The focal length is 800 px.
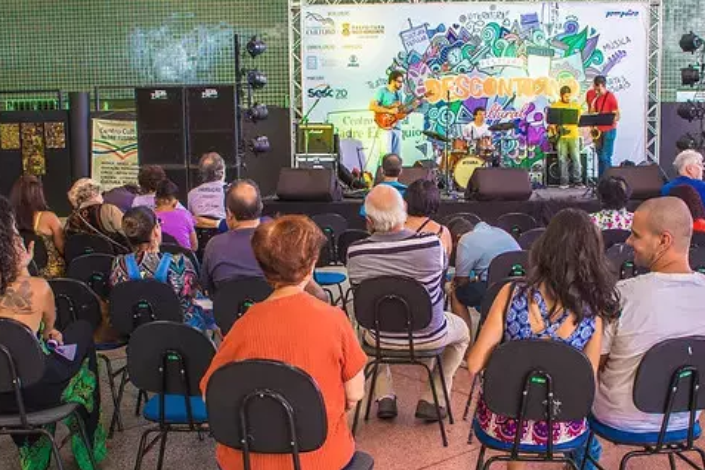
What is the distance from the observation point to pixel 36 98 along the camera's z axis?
49.7 feet

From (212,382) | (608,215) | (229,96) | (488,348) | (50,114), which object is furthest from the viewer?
(50,114)

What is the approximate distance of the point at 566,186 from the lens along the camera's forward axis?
429 inches

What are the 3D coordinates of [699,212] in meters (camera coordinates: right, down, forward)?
(2.54, -0.17, 5.66)

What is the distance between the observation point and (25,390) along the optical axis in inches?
125

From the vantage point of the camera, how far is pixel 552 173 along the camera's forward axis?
11144 mm

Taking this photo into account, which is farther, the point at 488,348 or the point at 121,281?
the point at 121,281

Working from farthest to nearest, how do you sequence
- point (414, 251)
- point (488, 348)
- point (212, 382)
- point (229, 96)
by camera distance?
1. point (229, 96)
2. point (414, 251)
3. point (488, 348)
4. point (212, 382)

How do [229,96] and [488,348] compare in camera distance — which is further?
[229,96]

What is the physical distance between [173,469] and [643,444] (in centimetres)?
206

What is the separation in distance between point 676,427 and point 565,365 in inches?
24.1

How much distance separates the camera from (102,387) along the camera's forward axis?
4975 mm

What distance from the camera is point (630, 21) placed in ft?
40.8

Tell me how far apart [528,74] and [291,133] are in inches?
158

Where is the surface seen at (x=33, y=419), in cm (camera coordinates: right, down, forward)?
(-119, 69, 308)

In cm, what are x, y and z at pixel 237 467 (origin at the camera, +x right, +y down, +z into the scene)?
(-34, 69, 238)

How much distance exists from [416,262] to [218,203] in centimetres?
307

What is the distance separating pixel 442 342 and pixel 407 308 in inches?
12.1

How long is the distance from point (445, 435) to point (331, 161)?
8.21 meters

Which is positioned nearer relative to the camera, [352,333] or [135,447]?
[352,333]

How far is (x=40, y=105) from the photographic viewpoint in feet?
49.3

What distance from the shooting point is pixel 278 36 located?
14.3 metres

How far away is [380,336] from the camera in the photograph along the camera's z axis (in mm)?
3828
